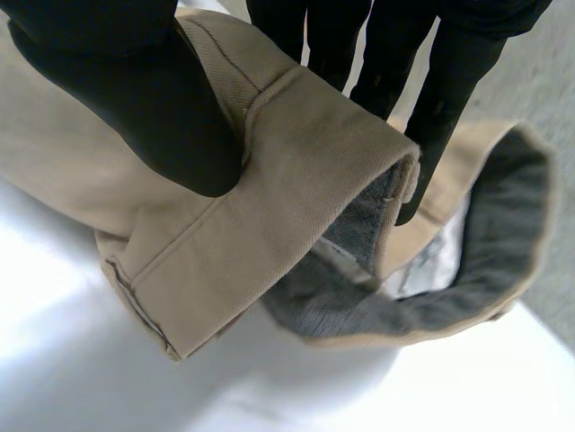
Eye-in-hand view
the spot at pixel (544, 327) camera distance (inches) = 20.9
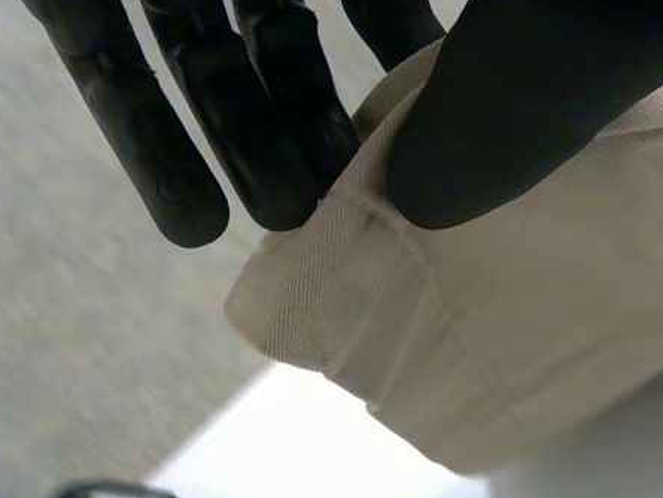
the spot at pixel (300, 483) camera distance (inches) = 16.0
